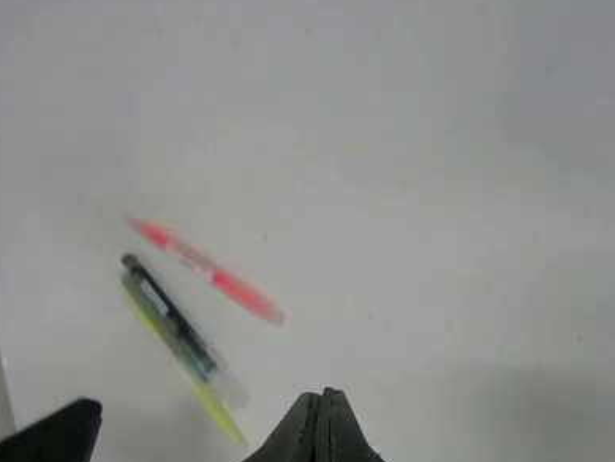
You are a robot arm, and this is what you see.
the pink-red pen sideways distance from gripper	left by 6.0 centimetres
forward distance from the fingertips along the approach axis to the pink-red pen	17.0 centimetres
